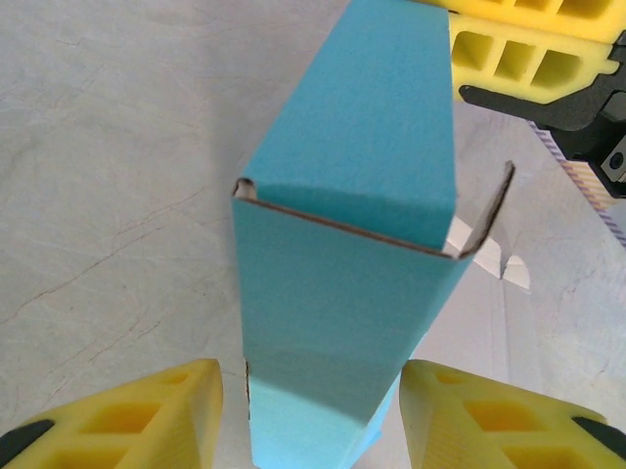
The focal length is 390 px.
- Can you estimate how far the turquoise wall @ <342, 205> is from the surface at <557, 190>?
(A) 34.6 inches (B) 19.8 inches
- (B) 19.8 inches
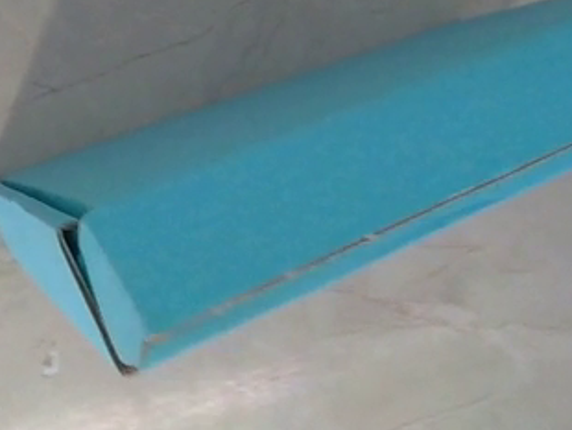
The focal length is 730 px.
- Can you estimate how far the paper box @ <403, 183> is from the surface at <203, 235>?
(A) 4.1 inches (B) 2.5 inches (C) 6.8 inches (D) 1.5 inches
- (D) 1.5 inches
